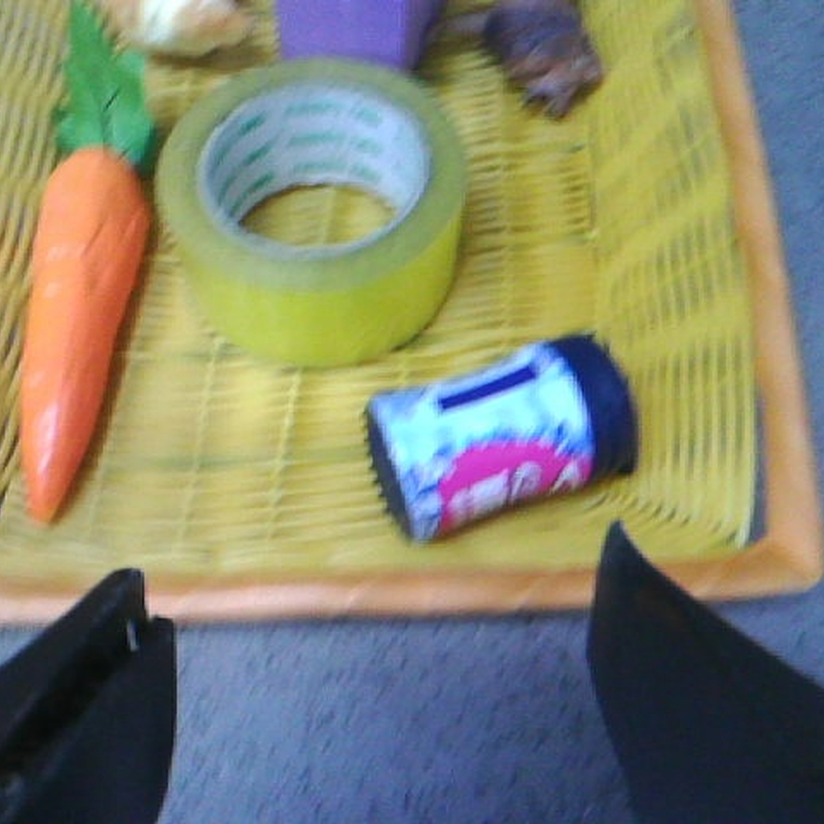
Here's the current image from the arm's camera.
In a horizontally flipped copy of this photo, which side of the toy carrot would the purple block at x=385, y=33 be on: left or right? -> left
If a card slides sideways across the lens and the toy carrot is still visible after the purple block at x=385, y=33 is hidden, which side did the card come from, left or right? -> right
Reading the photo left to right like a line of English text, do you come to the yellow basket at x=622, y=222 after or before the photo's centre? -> after
